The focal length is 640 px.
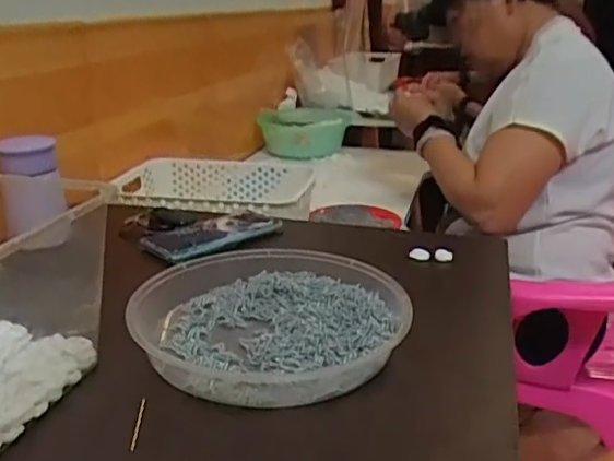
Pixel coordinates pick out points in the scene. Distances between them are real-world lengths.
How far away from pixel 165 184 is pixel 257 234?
428mm

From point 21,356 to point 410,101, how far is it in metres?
0.936

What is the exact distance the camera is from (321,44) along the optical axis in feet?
9.276

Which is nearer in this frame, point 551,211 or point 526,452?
point 551,211

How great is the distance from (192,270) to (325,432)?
0.253 m

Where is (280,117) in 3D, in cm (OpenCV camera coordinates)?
(-7.5, -31.5, 177.8)

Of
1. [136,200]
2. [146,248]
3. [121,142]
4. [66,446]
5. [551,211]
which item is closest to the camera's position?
[66,446]

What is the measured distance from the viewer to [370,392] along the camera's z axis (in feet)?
1.568

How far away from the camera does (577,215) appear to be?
1046 millimetres

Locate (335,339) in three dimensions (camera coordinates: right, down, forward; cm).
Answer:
(2.4, 9.1, 53.2)

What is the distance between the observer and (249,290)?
61.4 cm

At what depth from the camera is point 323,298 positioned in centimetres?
59.1

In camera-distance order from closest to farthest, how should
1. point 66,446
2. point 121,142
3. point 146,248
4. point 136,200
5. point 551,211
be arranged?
1. point 66,446
2. point 146,248
3. point 136,200
4. point 551,211
5. point 121,142

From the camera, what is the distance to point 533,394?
1070 mm

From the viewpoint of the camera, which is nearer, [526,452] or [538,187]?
[538,187]

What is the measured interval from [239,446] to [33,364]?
0.184 m

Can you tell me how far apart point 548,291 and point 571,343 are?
146 mm

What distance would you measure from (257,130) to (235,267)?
1143 mm

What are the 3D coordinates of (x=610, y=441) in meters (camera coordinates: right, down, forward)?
(0.538, 0.375, 1.132)

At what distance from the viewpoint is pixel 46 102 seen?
0.856 m

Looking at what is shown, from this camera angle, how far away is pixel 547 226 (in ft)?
3.454

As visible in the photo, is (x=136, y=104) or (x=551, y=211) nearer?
(x=551, y=211)

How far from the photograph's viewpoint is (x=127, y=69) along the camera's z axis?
145.1cm
